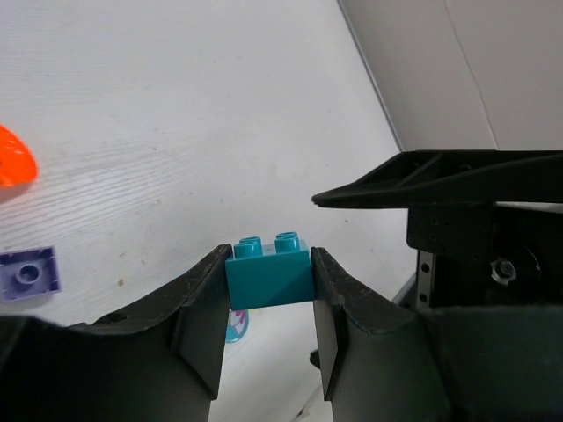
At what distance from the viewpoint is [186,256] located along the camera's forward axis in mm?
318

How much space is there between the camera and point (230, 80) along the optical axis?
40.9cm

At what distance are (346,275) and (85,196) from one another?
246 mm

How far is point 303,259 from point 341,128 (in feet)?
1.500

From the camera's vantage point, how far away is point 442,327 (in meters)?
0.033

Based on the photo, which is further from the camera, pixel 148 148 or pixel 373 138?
pixel 373 138

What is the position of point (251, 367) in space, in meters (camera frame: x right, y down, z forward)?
(-0.032, 0.148, 0.336)

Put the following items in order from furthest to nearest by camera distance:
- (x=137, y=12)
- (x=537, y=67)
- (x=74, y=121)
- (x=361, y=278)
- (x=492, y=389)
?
(x=537, y=67), (x=361, y=278), (x=137, y=12), (x=74, y=121), (x=492, y=389)

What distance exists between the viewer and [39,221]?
0.811ft

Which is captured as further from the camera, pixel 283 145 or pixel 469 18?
pixel 469 18

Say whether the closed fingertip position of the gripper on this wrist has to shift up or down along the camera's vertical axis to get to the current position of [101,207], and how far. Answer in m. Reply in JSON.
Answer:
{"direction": "up", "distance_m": 0.023}

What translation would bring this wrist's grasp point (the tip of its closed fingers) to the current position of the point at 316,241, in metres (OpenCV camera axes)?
(0.047, 0.016, 0.295)

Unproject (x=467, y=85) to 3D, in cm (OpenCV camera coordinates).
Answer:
(34.0, -24.1, 63.2)

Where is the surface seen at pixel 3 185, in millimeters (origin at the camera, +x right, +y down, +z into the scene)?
(-180, -20, 218)

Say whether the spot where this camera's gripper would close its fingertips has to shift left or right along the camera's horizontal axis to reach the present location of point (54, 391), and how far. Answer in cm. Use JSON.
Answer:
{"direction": "left", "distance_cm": 2.1}

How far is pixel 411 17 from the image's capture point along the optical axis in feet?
2.130

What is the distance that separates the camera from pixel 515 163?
143 mm

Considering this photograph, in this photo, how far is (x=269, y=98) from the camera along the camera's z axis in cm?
44.8

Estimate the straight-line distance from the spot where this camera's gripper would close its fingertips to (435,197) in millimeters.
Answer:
77

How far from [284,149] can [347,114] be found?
18.3cm

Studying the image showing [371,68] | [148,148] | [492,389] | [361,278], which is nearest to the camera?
[492,389]

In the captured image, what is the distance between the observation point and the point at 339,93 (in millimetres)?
568

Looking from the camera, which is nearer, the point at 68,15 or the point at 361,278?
the point at 68,15

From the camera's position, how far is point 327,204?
159 mm

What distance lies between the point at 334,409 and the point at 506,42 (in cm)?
70.0

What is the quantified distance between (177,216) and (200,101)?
0.441ft

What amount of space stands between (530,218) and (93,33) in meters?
0.367
